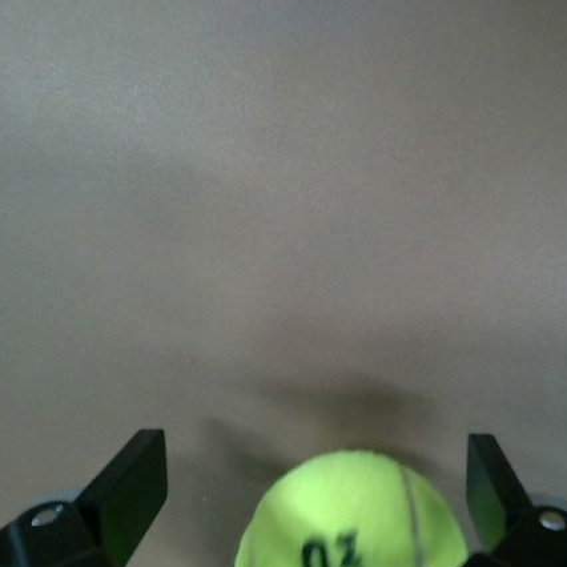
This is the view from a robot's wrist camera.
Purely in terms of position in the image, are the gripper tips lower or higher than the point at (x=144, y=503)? higher
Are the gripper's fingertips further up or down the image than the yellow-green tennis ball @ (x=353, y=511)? up
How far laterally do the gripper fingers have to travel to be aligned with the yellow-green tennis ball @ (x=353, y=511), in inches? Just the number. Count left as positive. -0.4
